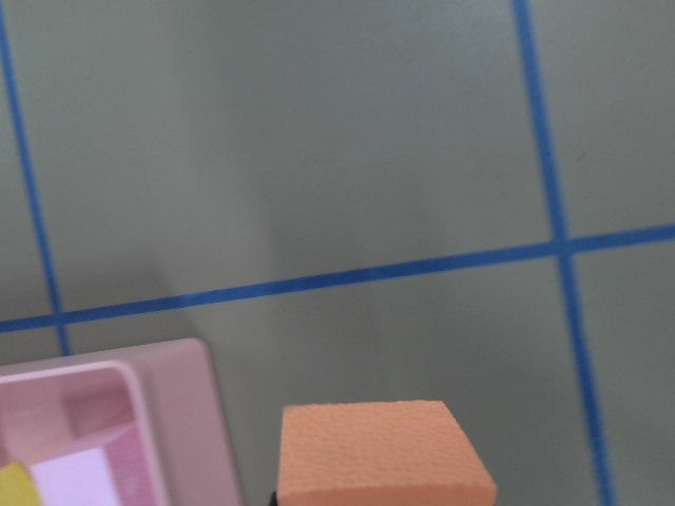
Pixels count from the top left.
Estimate how far from the lens point (377, 288) is. In millimetres, please. A rough figure will do.
=> Around 347 mm
Is point (532, 89) less than 600 mm from the camera? (Y/N)
=> Y
How far is it from point (377, 288) over to point (430, 284)? In millimetres, please. A rough figure will do.
=> Around 38 mm
From where this photo was taken, how far away is point (551, 189)? In millimetres, please. A rough figure will do.
=> Around 318 mm
